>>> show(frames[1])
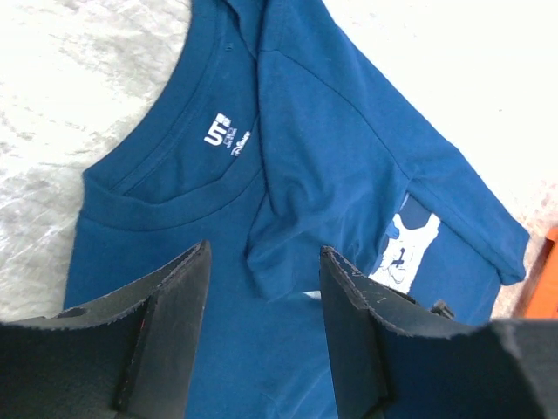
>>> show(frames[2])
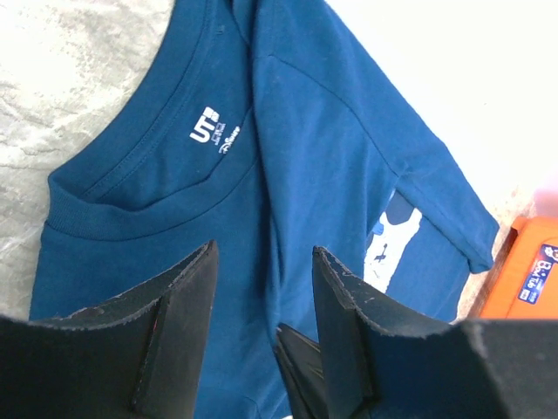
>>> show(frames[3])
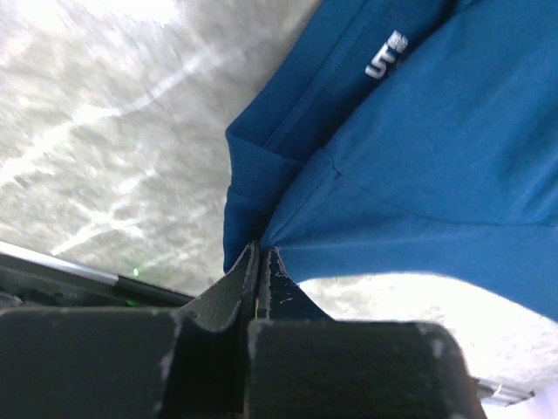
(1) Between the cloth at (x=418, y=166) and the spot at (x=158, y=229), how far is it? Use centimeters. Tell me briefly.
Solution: Estimated: 17.1 cm.
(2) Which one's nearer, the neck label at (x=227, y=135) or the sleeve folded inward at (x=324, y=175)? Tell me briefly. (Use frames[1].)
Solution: The neck label sits closer.
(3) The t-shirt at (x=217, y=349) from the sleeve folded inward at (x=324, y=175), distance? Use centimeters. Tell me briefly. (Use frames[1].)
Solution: Roughly 16.5 cm in a straight line.
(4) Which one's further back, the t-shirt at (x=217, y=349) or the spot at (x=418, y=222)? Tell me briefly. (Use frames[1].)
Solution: It would be the spot at (x=418, y=222).
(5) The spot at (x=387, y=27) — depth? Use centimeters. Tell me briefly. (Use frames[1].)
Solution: Somewhere near 32.3 cm.
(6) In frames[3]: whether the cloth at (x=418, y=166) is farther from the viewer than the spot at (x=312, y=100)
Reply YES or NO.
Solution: YES
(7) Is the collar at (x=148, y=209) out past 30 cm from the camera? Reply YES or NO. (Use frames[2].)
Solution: NO
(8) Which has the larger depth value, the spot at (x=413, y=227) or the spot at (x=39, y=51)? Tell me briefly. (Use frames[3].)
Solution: The spot at (x=413, y=227) sits farther back.
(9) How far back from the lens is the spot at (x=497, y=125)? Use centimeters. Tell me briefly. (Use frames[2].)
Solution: Depth: 51.8 cm.
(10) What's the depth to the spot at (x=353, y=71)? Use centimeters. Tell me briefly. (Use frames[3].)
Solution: The depth is 16.2 cm.
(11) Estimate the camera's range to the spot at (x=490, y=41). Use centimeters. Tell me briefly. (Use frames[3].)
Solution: Looks like 15.9 cm.
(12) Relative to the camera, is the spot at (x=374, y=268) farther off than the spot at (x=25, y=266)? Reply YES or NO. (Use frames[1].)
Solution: YES
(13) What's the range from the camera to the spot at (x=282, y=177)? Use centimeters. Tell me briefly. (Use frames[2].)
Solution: 24.7 cm or so.
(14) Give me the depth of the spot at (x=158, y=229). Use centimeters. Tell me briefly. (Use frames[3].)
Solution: That's 23.1 cm.
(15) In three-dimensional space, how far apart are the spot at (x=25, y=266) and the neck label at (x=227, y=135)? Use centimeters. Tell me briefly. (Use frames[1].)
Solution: About 15.0 cm apart.
